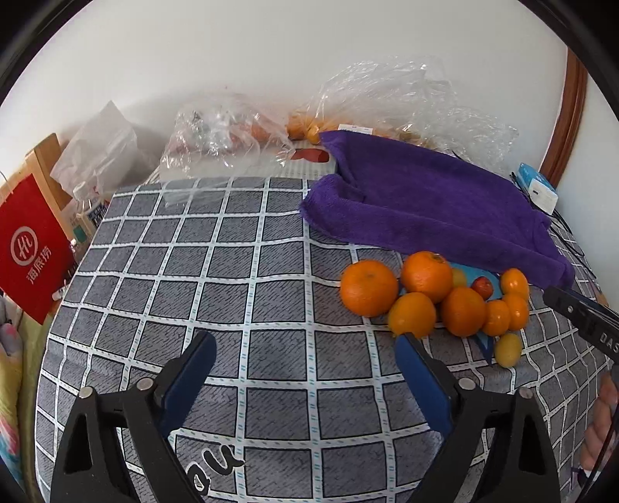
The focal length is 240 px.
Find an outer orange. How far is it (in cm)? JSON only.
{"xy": [368, 287], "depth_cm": 14.6}
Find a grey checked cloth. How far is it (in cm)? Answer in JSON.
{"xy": [306, 393], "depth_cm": 11.9}
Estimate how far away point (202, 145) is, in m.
0.260
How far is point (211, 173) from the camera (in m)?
0.254
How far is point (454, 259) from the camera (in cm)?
19.2
